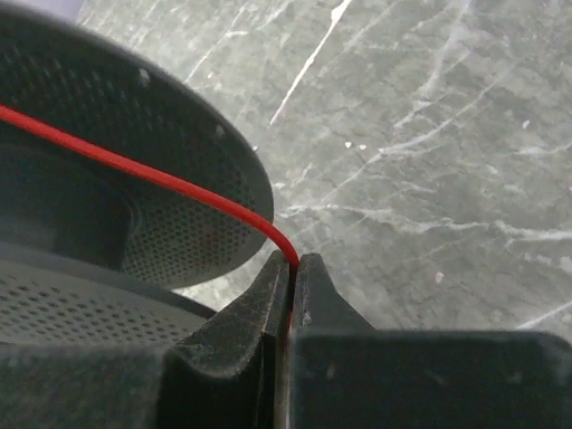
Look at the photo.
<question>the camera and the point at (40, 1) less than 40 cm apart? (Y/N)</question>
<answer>N</answer>
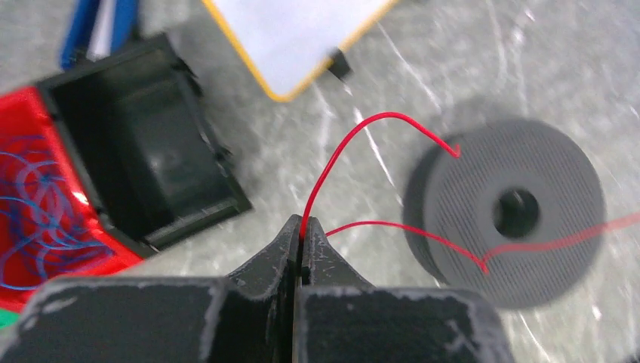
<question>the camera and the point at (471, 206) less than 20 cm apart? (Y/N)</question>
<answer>N</answer>
